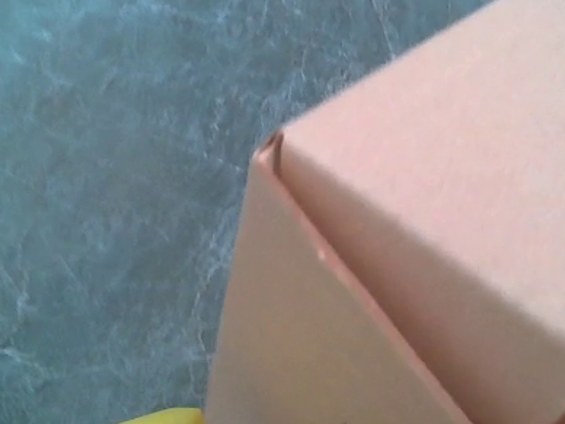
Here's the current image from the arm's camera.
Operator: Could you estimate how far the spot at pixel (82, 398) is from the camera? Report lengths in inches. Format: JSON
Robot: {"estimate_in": 5.7}
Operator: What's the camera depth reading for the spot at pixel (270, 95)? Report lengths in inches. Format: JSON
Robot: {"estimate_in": 8.0}
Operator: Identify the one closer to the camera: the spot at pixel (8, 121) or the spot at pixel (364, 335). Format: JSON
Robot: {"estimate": "spot at pixel (364, 335)"}
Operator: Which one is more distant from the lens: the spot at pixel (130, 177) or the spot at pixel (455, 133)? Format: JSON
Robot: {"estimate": "spot at pixel (130, 177)"}
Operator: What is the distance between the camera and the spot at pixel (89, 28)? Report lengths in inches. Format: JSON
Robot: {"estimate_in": 7.7}
